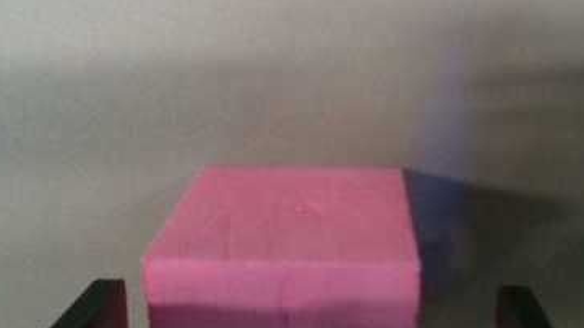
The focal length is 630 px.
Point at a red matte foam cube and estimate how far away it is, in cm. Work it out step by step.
Pixel: (284, 307)
Opposite edges: (148, 315), (417, 315)
Size in pixels = 417 - 148 = 269 px
Real size ≈ 5.5 cm
Depth = focal length × real size / size in pixels = 630 × 5.5 / 269 = 12.9 cm
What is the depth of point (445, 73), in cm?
17.9
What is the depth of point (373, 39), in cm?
17.8
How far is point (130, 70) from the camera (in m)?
0.182
